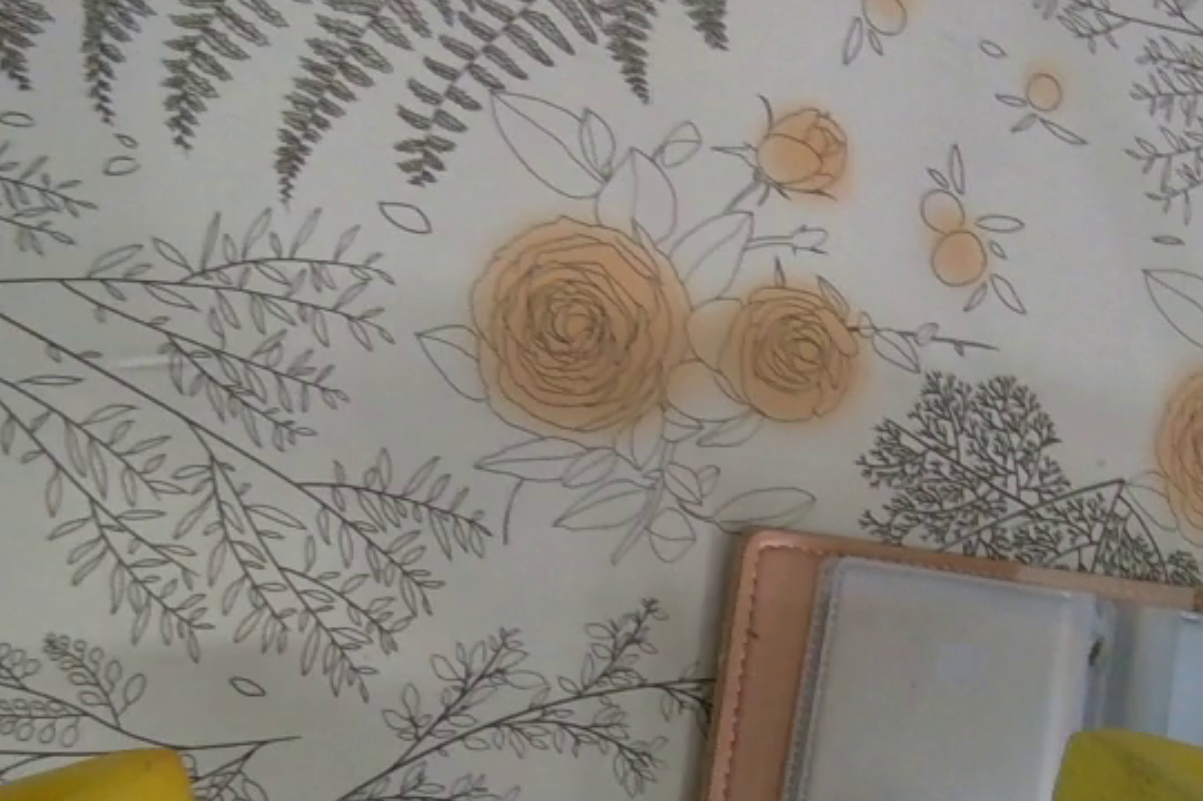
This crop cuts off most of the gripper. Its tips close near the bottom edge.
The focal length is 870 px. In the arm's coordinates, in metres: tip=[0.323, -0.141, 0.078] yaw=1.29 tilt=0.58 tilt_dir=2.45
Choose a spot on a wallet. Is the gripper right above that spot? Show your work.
Wallet: pixel (906, 688)
Spot straight below the gripper: (532, 686)
Gap right in the picture ≈ 0.073 m
Gap up in the picture ≈ -0.005 m
Picture right, in the arm's axes = (cos(yaw), sin(yaw)) = (cos(1.29), sin(1.29)) = (0.277, 0.961)
Picture up, in the arm's axes = (-sin(yaw), cos(yaw)) = (-0.961, 0.277)
Move = gap right × picture right + gap up × picture up = 0.073 × (0.277, 0.961) + (-0.005) × (-0.961, 0.277) = (0.025, 0.069) m
New position = tip + move = (0.323, -0.141) + (0.025, 0.069) = (0.348, -0.072) m
Distance to move = √(0.025² + 0.069²) = 0.073 m
Lined up (within 0.02 m)? 0.073 ≥ 0.02, so no
